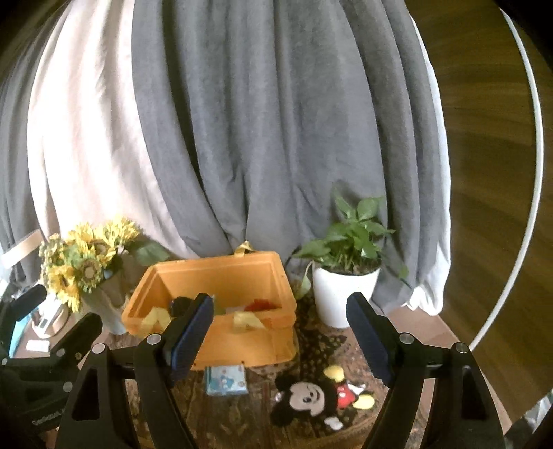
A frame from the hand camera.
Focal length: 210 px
Looking through the camera, the surface at (166, 73) is about 28 centimetres away.
Looking through the camera, the surface at (192, 404) is about 26 centimetres away.
Looking through the camera, the surface at (379, 387) is about 28 centimetres away.
Looking through the camera, the surface at (179, 180) is about 40 centimetres away.
